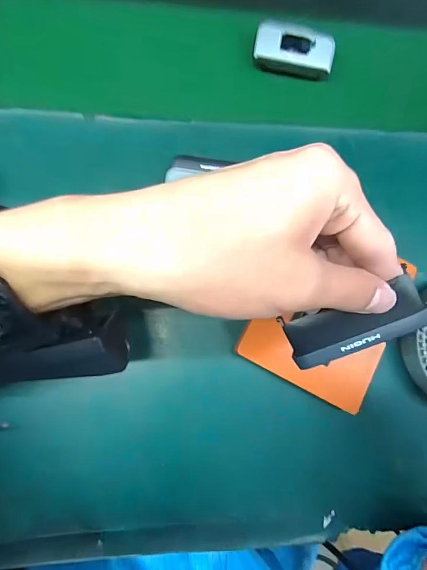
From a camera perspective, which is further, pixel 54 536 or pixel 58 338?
pixel 54 536

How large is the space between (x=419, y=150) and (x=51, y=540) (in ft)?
1.511

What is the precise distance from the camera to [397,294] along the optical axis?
0.154m

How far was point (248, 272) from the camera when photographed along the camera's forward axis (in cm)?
11.0

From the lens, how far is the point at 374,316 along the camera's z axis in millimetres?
158

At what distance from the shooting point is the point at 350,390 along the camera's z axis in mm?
259

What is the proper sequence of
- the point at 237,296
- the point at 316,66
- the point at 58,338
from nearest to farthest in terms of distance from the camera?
the point at 237,296, the point at 58,338, the point at 316,66

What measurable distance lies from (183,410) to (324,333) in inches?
6.13

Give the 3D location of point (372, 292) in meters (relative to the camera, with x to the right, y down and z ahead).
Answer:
(0.073, 0.004, 0.145)

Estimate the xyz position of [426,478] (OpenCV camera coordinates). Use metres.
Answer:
(0.188, 0.171, 0.281)

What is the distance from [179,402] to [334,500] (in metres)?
0.154

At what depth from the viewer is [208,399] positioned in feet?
0.894

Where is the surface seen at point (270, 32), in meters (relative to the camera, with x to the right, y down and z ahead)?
(0.053, -0.233, 0.294)

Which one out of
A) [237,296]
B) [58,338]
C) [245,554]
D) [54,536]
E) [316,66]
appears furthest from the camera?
[316,66]

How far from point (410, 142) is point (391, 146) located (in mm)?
17

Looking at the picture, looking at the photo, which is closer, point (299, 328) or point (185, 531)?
point (299, 328)

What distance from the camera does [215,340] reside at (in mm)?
279

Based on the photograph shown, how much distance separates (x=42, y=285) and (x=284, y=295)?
8.7 cm

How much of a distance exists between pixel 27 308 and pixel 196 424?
0.628ft

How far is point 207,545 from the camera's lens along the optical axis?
24.8cm

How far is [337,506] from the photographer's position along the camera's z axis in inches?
10.53

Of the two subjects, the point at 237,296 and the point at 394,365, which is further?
the point at 394,365

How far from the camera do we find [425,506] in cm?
27.8
